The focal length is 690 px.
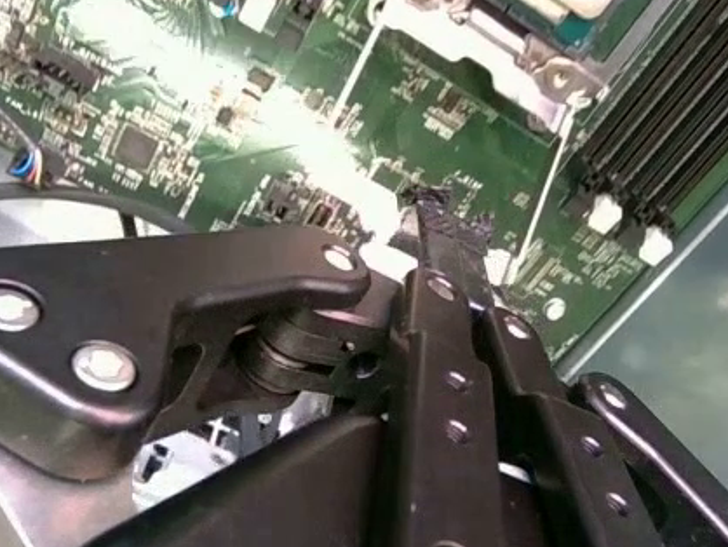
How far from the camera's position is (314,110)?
208 mm

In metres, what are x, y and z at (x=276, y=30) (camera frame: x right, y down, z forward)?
(-0.023, -0.063, 0.180)

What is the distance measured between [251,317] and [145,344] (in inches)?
1.19

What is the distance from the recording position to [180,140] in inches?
8.43

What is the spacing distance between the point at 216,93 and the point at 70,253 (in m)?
0.133

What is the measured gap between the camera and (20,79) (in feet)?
0.677

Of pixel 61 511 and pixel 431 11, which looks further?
pixel 431 11

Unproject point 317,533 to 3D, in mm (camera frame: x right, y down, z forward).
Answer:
(-5, 26, 68)

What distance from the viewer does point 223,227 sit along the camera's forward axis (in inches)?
8.99

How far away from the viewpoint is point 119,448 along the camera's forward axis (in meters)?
0.069

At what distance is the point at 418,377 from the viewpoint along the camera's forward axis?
0.296 feet

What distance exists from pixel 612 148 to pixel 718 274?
0.049m

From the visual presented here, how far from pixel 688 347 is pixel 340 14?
0.454 ft

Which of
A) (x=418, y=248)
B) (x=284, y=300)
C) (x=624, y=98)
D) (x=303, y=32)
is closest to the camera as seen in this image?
(x=284, y=300)

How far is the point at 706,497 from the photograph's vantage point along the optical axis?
0.102m

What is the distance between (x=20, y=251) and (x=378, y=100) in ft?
0.468

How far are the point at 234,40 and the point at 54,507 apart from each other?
0.159 meters

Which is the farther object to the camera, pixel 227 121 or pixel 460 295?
pixel 227 121

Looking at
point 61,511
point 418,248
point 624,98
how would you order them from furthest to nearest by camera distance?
point 624,98 > point 418,248 > point 61,511

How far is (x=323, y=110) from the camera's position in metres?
0.208

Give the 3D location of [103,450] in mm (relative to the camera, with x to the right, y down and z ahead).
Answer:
(-26, 18, 68)

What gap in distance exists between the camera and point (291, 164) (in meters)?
0.217

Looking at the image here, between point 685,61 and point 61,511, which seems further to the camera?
point 685,61
